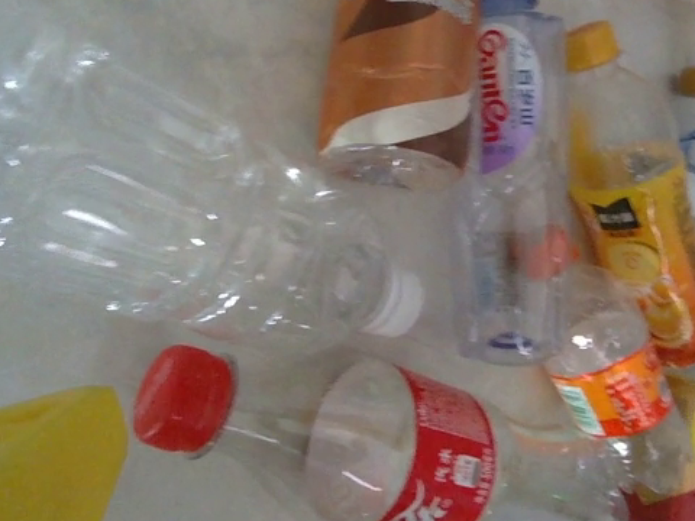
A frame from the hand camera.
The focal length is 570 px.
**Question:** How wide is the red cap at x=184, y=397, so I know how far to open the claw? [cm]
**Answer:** 2.7 cm.

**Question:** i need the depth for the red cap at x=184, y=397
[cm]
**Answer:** 16.5 cm.

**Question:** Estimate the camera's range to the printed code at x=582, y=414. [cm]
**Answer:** 30.4 cm.

